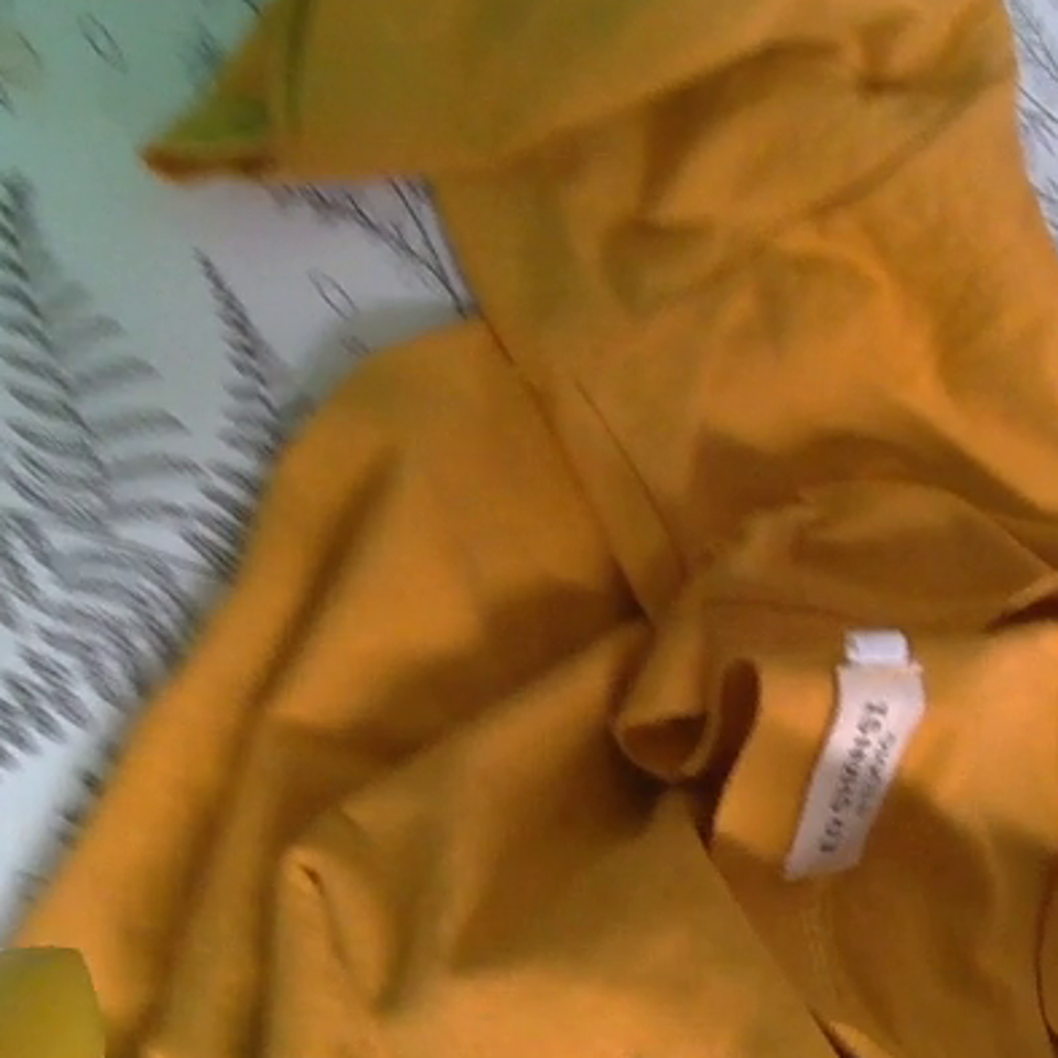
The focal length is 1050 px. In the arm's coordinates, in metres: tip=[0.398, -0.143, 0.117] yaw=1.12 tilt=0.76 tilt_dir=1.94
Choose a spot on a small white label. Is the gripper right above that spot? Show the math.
Small white label: at (884, 699)
Going straight down, the gripper lands at: (357, 877)
Gap right in the image ≈ 0.073 m
Gap up in the image ≈ 0.024 m
Image right, in the arm's axes = (cos(yaw), sin(yaw)) = (cos(1.12), sin(1.12)) = (0.436, 0.900)
Image up, in the arm's axes = (-sin(yaw), cos(yaw)) = (-0.900, 0.436)
Move = gap right · image right + gap up · image up = 0.073 · (0.436, 0.900) + 0.024 · (-0.900, 0.436) = (0.010, 0.076) m
Goal = tip + move = (0.398, -0.143) + (0.010, 0.076) = (0.408, -0.067) m
Distance to move = √(0.010² + 0.076²) = 0.077 m
Lined up (within 0.02 m)? 0.077 ≥ 0.02, so no
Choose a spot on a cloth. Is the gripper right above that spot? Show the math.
Cloth: at (436, 914)
Going straight down, the gripper lands at: (357, 877)
Gap right in the image ≈ 0.009 m
Gap up in the image ≈ -0.005 m
Image right, in the arm's axes = (cos(yaw), sin(yaw)) = (cos(1.12), sin(1.12)) = (0.436, 0.900)
Image up, in the arm's axes = (-sin(yaw), cos(yaw)) = (-0.900, 0.436)
Move = gap right · image right + gap up · image up = 0.009 · (0.436, 0.900) + (-0.005) · (-0.900, 0.436) = (0.008, 0.006) m
Goal = tip + move = (0.398, -0.143) + (0.008, 0.006) = (0.406, -0.137) m
Distance to move = √(0.008² + 0.006²) = 0.010 m
Lined up (within 0.02 m)? 0.010 < 0.02, so yes
